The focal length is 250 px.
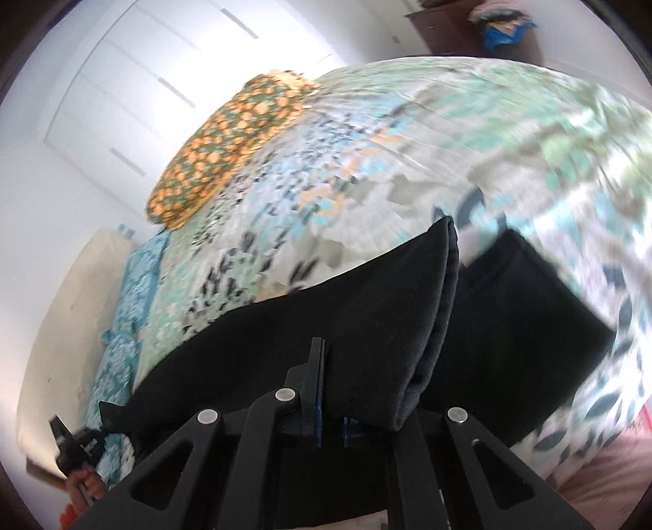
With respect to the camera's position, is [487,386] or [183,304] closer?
[487,386]

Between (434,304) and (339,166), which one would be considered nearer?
(434,304)

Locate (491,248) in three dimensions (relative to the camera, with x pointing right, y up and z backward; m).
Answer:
(0.130, 0.026, -0.170)

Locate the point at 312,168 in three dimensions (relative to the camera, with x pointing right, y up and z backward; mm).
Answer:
(-35, 229, -476)

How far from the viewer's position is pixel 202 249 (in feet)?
2.310

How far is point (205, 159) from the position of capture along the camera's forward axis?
87.7cm

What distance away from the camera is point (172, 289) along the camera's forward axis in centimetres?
77.2

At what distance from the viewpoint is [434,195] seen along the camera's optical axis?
24.4 centimetres

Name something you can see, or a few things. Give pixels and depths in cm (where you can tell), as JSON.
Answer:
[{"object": "bedspread", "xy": [367, 162], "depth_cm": 36.1}, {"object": "pants", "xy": [367, 325]}]

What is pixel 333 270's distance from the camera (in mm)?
288

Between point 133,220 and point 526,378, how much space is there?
2929 mm

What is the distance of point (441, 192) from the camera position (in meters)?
0.241

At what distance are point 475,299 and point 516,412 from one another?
0.282 feet

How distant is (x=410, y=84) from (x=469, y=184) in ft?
1.303

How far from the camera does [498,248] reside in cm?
16.3

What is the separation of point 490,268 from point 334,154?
385 mm

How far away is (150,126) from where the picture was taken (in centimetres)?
146.8
